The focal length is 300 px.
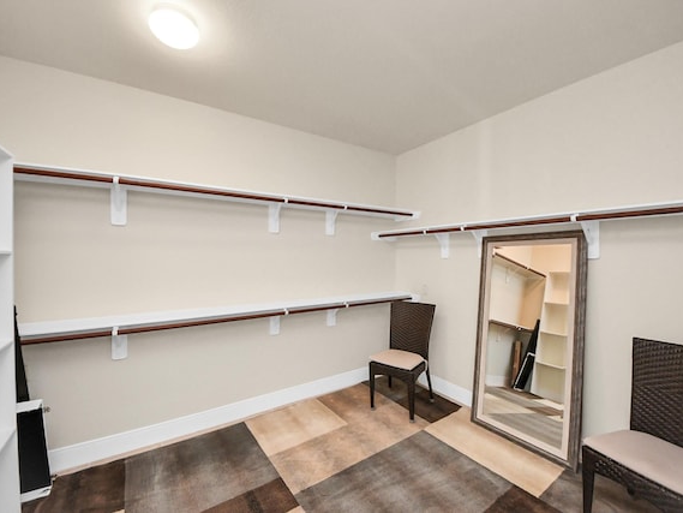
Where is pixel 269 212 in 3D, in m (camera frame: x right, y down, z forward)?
(-0.60, -0.37, 2.60)

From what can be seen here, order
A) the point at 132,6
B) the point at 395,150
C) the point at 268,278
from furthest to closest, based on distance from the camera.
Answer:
the point at 395,150, the point at 268,278, the point at 132,6

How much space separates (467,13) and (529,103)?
1108 millimetres

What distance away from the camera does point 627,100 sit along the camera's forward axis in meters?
1.75

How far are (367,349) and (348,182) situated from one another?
1734 millimetres

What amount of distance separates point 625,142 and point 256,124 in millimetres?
2568

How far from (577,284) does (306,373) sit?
223 centimetres

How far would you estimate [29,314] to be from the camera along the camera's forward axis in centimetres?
186

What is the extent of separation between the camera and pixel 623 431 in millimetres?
1534

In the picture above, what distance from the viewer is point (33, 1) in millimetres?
1412

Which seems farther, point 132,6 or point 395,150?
point 395,150

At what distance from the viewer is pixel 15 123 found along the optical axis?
184cm

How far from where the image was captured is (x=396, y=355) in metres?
2.69

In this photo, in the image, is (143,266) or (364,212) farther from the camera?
(364,212)

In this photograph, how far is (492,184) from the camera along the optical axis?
8.10 ft

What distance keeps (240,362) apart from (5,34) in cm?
235

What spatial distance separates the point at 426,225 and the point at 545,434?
1879 millimetres

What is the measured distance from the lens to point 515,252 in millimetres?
2270

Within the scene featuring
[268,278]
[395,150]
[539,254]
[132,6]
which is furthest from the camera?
[395,150]

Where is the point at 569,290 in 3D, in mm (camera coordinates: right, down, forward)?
(1497, 220, 1941)

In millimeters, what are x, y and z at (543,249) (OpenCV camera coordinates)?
(1433, -51, 2108)

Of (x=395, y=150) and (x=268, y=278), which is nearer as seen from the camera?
(x=268, y=278)

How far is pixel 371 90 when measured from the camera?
2097mm
